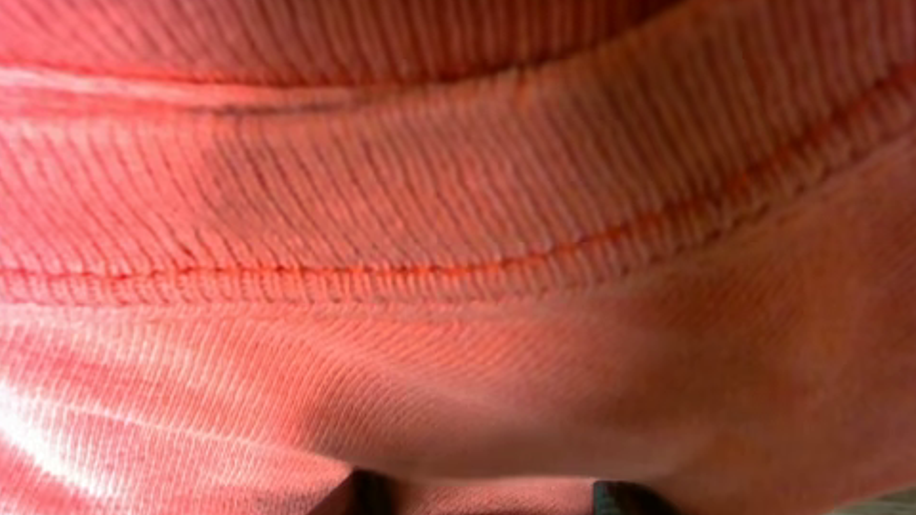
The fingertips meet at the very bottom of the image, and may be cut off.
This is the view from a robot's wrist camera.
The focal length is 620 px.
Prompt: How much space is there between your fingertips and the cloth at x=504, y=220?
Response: 5.2 cm

